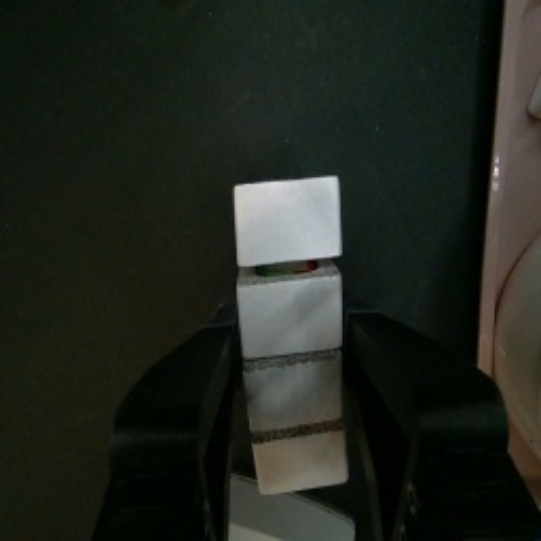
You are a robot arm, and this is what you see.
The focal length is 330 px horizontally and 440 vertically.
What's the range from the camera to the spot at (x=216, y=115)?
a. 270 millimeters
b. 155 millimeters
b

What's the range from the camera to the spot at (x=229, y=155)?
a. 156 millimeters
b. 255 millimeters
a

What's the range from the camera to the spot at (x=288, y=121)?
a. 99 millimeters
b. 240 millimeters
c. 155 millimeters
c

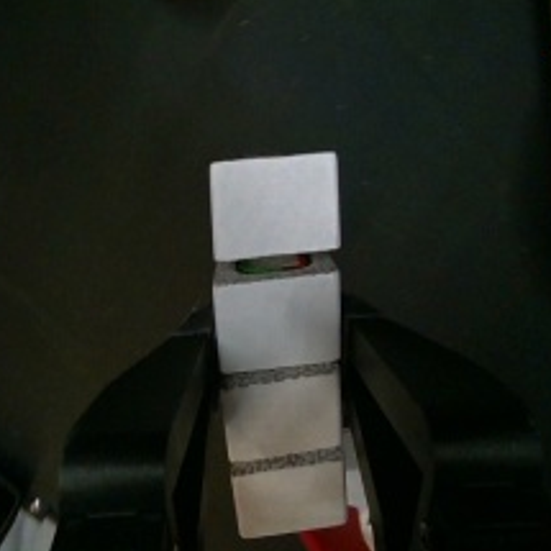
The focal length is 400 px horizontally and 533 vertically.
What's the range from the camera to the spot at (x=542, y=319)?
a. 381 millimeters
b. 655 millimeters
c. 129 millimeters
d. 221 millimeters
d

What's the range from the camera to the spot at (x=467, y=175)?
a. 78 millimeters
b. 201 millimeters
c. 125 millimeters
b

What's the range from the camera to the spot at (x=93, y=114)?
a. 347 millimeters
b. 124 millimeters
c. 581 millimeters
d. 208 millimeters
d

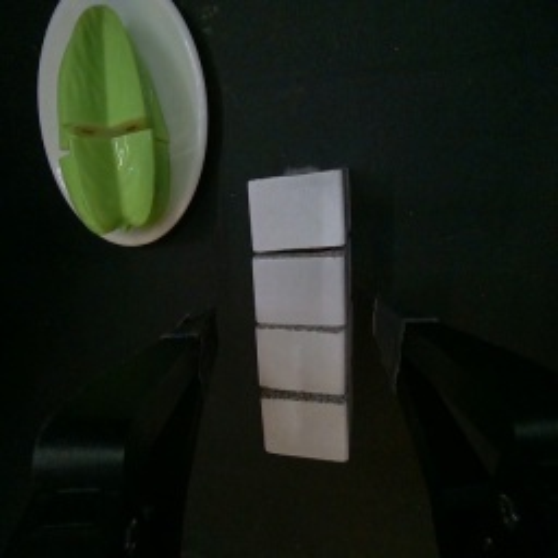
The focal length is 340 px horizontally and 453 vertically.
What's the range from the camera to the bare table at (x=469, y=153)?
a. 139 millimeters
b. 307 millimeters
c. 207 millimeters
d. 457 millimeters
a

What's the range from the camera to the spot at (x=51, y=493)?
a. 152 millimeters
b. 224 millimeters
c. 103 millimeters
d. 69 millimeters
d

What's the range from the camera to the spot at (x=123, y=467)?
a. 70 millimeters
b. 212 millimeters
c. 121 millimeters
a

